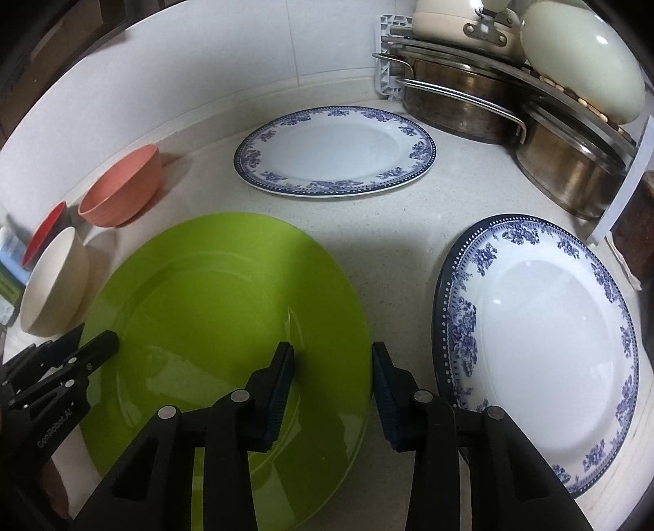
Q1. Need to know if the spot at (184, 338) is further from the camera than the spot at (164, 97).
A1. no

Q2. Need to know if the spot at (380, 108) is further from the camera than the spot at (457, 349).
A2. yes

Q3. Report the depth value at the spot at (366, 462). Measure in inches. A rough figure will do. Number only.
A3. 4

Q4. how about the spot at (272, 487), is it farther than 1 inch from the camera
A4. yes

